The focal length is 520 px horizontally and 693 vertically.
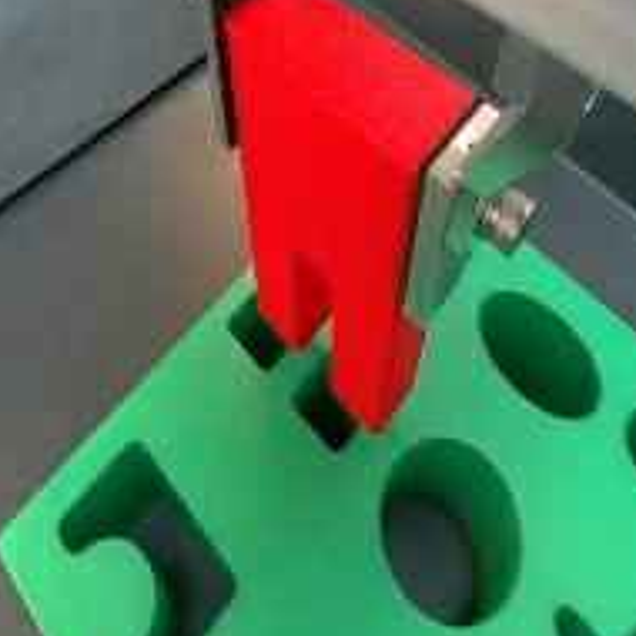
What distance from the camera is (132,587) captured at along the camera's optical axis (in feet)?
0.606

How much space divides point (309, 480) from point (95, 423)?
0.122 metres

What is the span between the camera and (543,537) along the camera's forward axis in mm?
197

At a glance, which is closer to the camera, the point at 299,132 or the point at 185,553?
the point at 299,132

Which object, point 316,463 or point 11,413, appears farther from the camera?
point 11,413

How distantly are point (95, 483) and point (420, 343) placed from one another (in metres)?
0.130

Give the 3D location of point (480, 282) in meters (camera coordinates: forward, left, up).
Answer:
(0.245, -0.075, 0.012)

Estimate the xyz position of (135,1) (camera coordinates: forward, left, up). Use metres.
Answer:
(0.350, 0.125, 0.163)

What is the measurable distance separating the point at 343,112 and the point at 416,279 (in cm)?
3.5

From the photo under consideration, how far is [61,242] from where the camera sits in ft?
0.997

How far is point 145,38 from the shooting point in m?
0.355

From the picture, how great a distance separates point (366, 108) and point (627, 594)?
0.166 meters

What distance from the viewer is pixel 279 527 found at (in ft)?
0.641

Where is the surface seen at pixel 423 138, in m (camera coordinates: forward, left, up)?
(0.111, -0.022, 0.029)

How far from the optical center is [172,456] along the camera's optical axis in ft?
0.673

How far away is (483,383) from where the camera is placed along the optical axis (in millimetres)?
223

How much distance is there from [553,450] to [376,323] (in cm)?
10.8

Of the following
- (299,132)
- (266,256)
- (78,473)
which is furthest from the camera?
(78,473)

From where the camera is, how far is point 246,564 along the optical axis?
0.189 meters

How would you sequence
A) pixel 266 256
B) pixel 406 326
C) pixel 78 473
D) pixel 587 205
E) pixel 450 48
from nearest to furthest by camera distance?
pixel 406 326 < pixel 266 256 < pixel 78 473 < pixel 587 205 < pixel 450 48

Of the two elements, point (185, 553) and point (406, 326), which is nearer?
point (406, 326)

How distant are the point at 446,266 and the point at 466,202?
0.66 inches

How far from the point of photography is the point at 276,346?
0.264m
